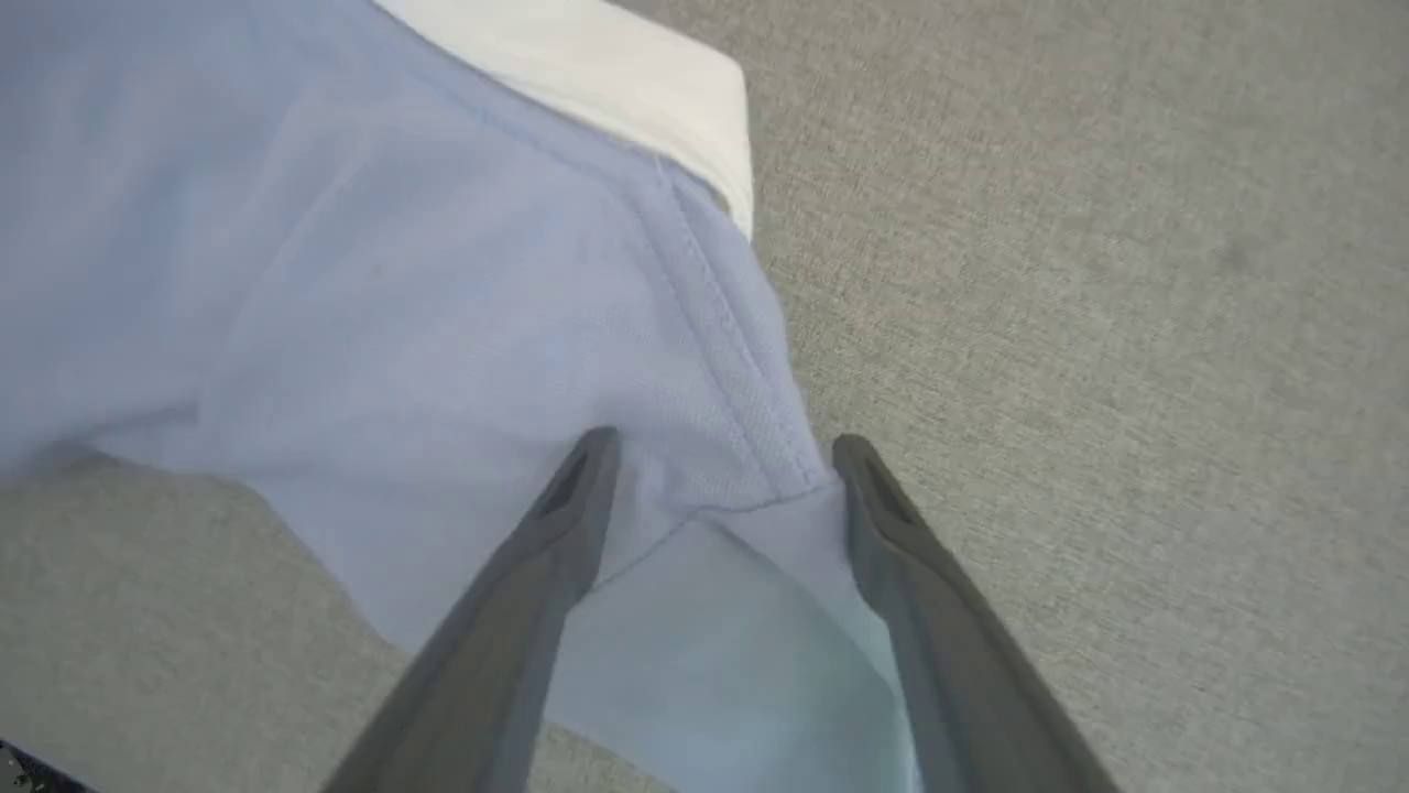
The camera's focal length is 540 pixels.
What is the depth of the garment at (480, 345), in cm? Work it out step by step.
Real size ≈ 12.4 cm
Edges: (360, 607), (581, 126)
Apparent size = √((581 − 360)² + (607 − 126)²) = 529 px
Distance = focal length × real size / apparent size = 540 × 12.4 / 529 = 12.7 cm
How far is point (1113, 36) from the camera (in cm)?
13.9
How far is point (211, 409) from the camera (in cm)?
12.3
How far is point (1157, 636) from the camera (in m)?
0.13
